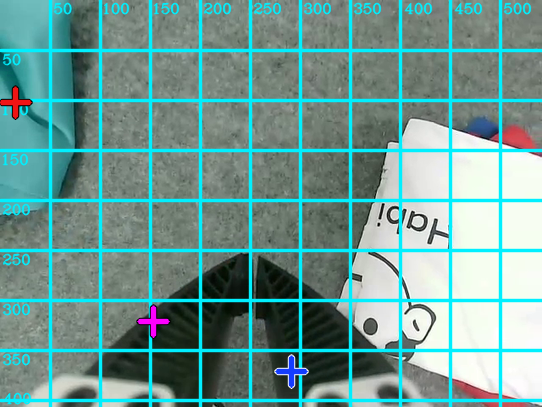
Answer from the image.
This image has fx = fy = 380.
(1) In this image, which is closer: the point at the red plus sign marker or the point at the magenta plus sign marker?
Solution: the point at the magenta plus sign marker
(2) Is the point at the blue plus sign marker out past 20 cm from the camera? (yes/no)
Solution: No
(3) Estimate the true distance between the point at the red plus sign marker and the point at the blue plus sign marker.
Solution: Roughly 24.8 cm in a straight line.
